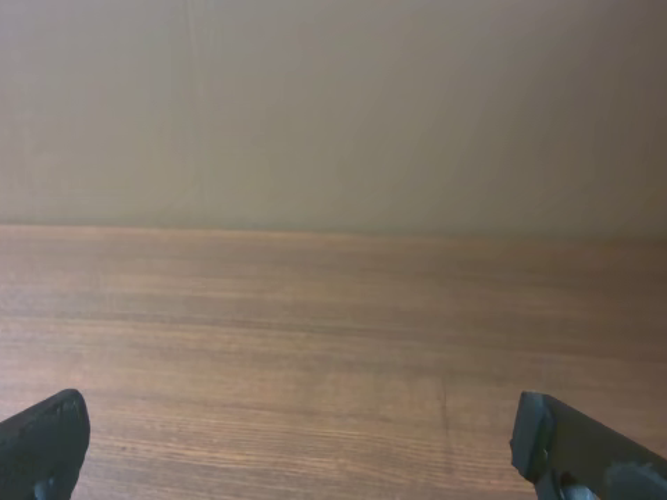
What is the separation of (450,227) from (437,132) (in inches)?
5.31

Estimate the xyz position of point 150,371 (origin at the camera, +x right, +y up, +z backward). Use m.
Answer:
(-0.156, -0.104, -0.375)

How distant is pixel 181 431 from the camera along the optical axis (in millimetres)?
319

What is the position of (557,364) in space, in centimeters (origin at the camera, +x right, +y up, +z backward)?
(19.1, -9.8, -39.4)

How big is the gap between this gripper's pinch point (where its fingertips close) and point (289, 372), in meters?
0.29

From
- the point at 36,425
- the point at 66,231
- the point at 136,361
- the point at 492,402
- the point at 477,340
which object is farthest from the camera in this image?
the point at 66,231

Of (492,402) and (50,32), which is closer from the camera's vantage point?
(492,402)

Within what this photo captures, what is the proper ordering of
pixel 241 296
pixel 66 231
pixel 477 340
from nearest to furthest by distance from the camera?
pixel 477 340, pixel 241 296, pixel 66 231

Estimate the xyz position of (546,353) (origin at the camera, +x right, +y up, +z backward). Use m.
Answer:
(0.188, -0.091, -0.407)

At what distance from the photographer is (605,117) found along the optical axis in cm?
57.2

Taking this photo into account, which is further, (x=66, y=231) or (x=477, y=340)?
(x=66, y=231)

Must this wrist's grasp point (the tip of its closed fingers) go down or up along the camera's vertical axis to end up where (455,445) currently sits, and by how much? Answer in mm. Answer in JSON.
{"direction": "down", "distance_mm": 100}

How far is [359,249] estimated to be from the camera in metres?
0.59

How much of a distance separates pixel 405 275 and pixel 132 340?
0.30 meters

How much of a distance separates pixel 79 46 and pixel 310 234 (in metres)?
0.39

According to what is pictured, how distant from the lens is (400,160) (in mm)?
608

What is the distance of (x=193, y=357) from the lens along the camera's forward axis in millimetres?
393

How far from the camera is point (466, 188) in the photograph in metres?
0.62

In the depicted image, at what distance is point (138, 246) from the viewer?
1.956ft

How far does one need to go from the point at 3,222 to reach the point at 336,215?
524 mm

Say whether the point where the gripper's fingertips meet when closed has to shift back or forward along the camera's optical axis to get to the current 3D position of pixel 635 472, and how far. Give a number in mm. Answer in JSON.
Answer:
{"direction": "back", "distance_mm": 28}

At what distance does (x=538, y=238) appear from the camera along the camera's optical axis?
24.78 inches

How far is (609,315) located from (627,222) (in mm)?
229

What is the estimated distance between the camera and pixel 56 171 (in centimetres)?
63.6

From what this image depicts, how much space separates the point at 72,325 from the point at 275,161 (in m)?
0.32

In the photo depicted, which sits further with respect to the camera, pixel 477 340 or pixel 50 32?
pixel 50 32

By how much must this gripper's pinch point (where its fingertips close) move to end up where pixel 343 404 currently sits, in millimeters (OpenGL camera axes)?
(13, -85, -253)
